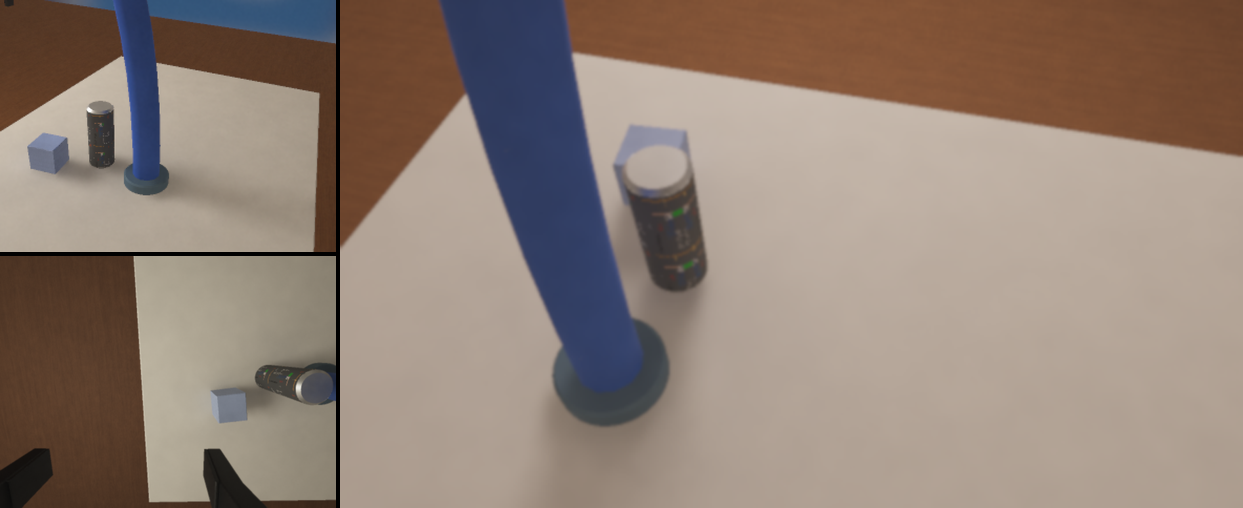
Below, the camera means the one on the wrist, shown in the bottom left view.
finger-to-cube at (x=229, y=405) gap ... 283 mm.
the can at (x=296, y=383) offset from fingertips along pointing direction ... 170 mm.
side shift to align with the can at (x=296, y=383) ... Right 207 mm.
